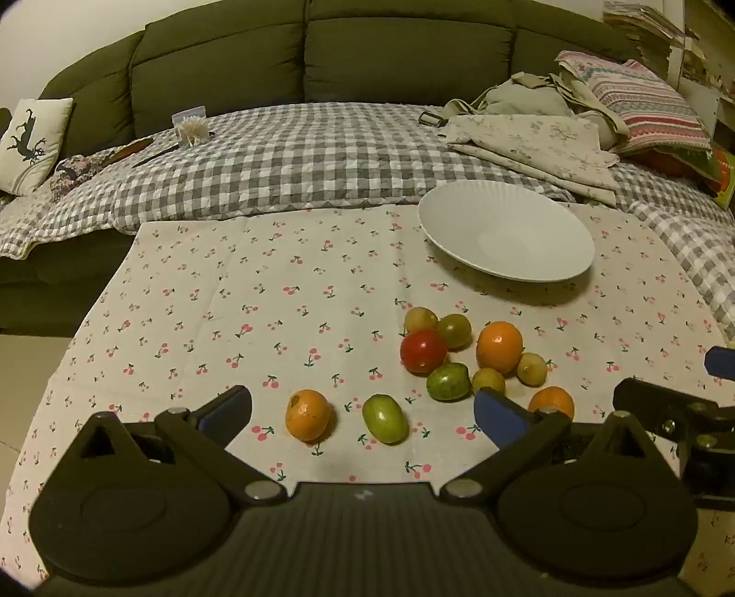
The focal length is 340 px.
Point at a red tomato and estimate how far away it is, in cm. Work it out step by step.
Pixel: (423, 350)
Opposite edges: (403, 364), (442, 337)
Size in the image = sqrt((442 - 403)^2 + (364 - 337)^2) = 47 px
Physical size: about 3.7 cm
Depth = focal length * physical size / size in the image = 340 * 3.7 / 47 = 26.8 cm
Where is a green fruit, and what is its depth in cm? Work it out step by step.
Pixel: (384, 418)
Opposite edges: (369, 431), (402, 409)
Size in the image = sqrt((402 - 369)^2 + (431 - 409)^2) = 40 px
Physical size: about 2.7 cm
Depth = focal length * physical size / size in the image = 340 * 2.7 / 40 = 23.0 cm
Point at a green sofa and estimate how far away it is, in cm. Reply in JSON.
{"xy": [312, 60], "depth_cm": 75.7}
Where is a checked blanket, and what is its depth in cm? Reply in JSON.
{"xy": [298, 161], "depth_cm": 45.5}
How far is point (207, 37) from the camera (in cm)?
69.6
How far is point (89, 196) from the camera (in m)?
0.479
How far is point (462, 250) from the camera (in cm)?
36.4
